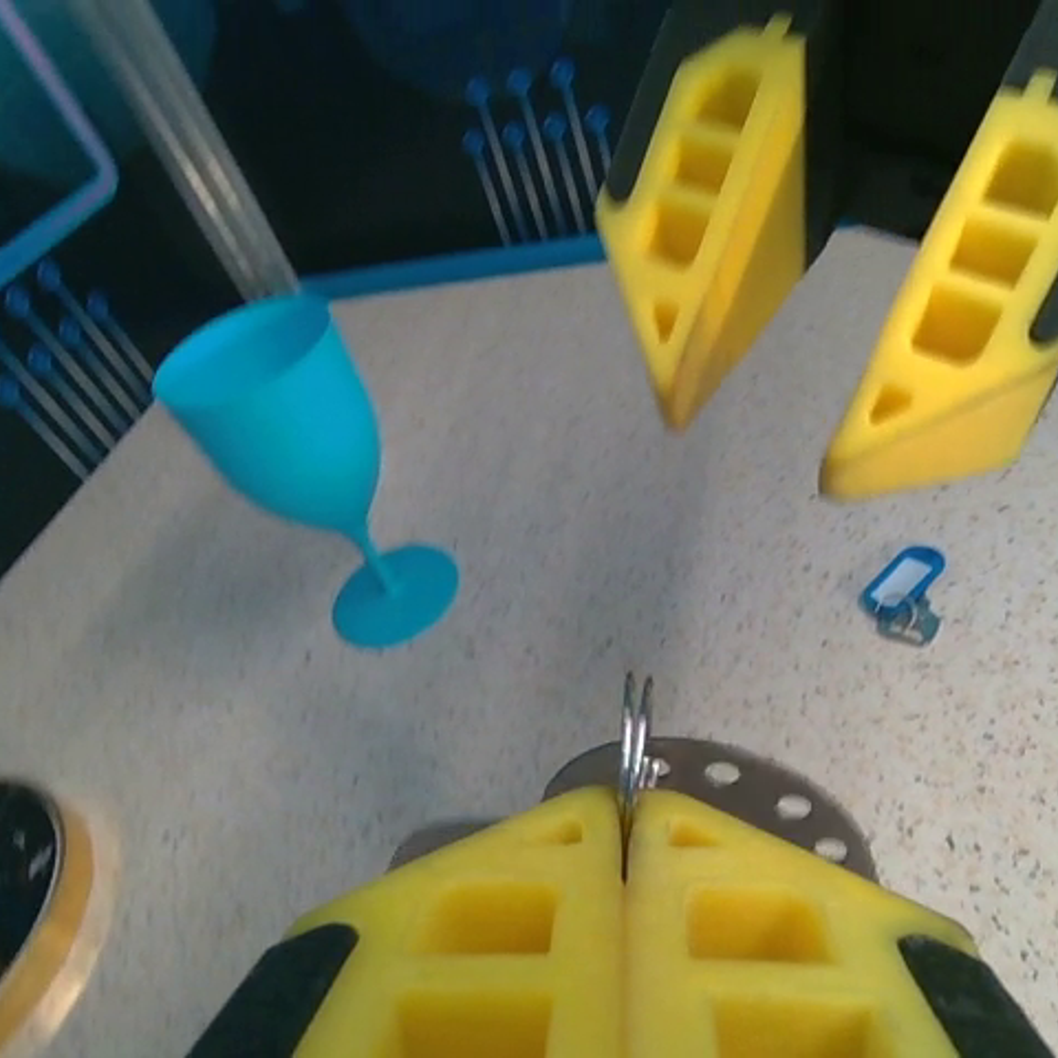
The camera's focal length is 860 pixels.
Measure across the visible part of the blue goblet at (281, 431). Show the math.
Physical span ≈ 18.3 cm
Endpoints: (224, 316), (388, 645)
Span in pixels = √((388 − 224)² + (645 − 316)²) = 368 px
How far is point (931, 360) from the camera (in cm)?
12.7
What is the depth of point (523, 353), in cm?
63.0
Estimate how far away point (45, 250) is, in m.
0.636
